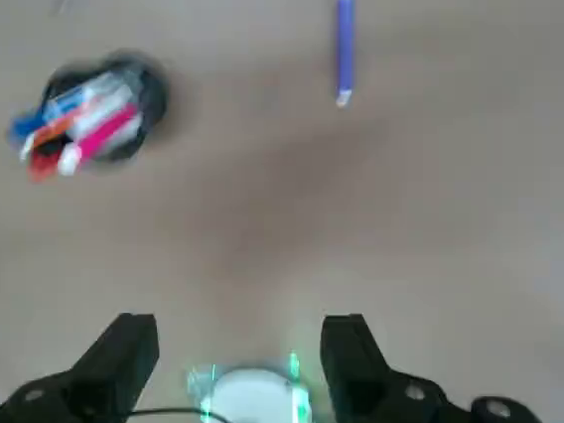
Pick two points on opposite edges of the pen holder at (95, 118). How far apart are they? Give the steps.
True size ≈ 8.6 cm
Edges: (74, 67), (105, 162)
Size in the image = √((105 - 74)² + (162 - 67)²) = 100 px
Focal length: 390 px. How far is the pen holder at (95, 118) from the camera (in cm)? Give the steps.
Depth = focal length · true size / size in the image = 390 · 8.6 / 100 = 33.5 cm
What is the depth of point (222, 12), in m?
0.38
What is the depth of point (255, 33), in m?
0.39
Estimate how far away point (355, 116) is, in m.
0.43
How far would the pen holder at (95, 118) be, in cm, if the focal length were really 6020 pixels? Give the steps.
Depth = focal length · true size / size in the image = 6020 · 8.6 / 100 = 517.7 cm
